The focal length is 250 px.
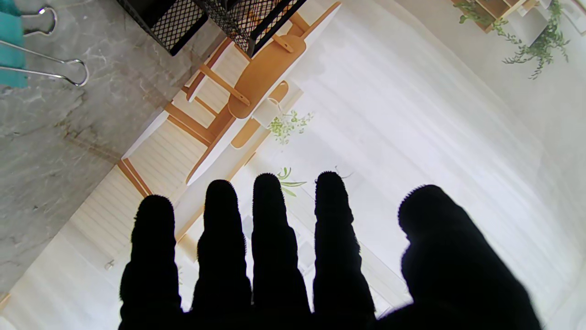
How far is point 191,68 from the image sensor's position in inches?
16.47

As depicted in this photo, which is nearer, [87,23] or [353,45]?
[87,23]

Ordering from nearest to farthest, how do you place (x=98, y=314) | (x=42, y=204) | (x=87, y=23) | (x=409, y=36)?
(x=87, y=23) → (x=42, y=204) → (x=409, y=36) → (x=98, y=314)

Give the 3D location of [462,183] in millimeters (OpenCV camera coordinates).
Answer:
(302, 28, 427)

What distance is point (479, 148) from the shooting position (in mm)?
426

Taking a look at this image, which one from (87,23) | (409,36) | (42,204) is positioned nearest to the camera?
(87,23)

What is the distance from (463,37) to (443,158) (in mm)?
210

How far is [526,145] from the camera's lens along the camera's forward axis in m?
0.426

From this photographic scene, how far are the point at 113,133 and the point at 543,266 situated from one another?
2.425 feet

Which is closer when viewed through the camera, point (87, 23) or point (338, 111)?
point (87, 23)

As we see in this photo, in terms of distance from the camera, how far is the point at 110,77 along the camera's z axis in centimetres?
25.7

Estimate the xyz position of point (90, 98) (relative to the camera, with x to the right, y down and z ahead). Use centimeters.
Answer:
(-20.1, -7.0, 25.4)

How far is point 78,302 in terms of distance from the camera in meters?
0.458

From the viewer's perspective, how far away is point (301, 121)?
43.5cm

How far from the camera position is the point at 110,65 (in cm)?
24.4

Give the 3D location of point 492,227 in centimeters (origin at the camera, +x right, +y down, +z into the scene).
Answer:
(35.6, 10.5, 42.8)

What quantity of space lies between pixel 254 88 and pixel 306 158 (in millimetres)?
155

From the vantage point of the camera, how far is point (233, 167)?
459 millimetres

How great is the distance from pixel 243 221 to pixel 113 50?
1.054ft

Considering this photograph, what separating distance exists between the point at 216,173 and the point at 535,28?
617mm

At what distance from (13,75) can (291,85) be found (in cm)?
34.8

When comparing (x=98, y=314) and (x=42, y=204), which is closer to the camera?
(x=42, y=204)

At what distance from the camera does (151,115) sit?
42.5cm
